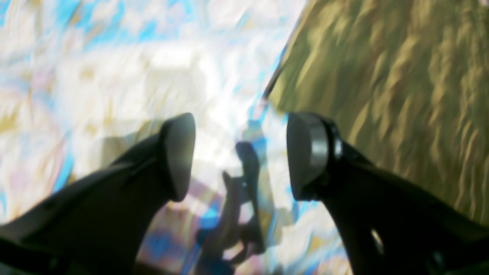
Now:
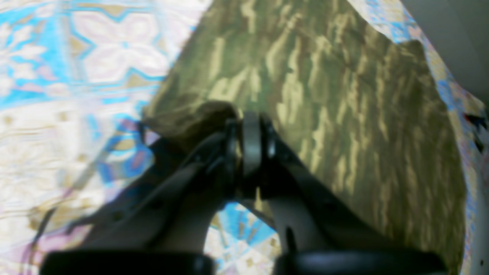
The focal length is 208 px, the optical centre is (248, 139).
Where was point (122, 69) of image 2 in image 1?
[241, 11]
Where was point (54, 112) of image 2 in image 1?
[190, 51]
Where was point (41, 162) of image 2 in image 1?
[184, 99]
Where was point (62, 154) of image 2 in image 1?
[200, 93]
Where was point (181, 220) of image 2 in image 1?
on the gripper
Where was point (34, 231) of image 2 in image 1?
hidden
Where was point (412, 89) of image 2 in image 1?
out of view
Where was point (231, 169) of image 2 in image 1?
moved
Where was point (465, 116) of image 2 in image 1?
out of view
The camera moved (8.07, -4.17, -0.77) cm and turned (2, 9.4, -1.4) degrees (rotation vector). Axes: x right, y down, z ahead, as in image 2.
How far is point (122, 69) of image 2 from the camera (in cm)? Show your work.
Match in image 1: (241, 11)
Lens distortion: small
Corrected for the turn = (241, 11) rotated by (-2, -9.4, 1.4) degrees = (210, 18)
Disparity in x = 210 - 122 = 88 px
Pixels from centre = 210 - 248 = -38 px
Depth = (focal length · move right - pixels from centre · move ahead) / disparity = (208 · 8.07 - (-38) · (-0.77)) / 88 = (1678.56 - 29.26) / 88 = 1649.3 / 88 = 18.7 cm
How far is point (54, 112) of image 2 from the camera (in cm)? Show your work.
Match in image 1: (190, 51)
Lens distortion: small
Corrected for the turn = (190, 51) rotated by (-2, -9.4, 1.4) degrees = (155, 53)
Disparity in x = 155 - 54 = 101 px
Pixels from centre = 155 - 248 = -93 px
Depth = (focal length · move right - pixels from centre · move ahead) / disparity = (208 · 8.07 - (-93) · (-0.77)) / 101 = (1678.56 - 71.61) / 101 = 1606.95 / 101 = 15.9 cm
